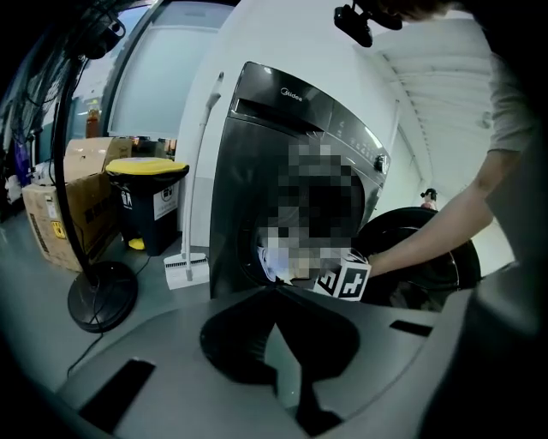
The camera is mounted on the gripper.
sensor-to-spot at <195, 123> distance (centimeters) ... 64.8
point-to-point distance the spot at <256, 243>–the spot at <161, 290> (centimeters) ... 60.8
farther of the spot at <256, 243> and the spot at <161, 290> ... spot at <161, 290>
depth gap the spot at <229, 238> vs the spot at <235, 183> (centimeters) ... 5.6
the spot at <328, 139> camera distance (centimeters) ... 25.0
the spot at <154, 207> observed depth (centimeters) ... 54.1
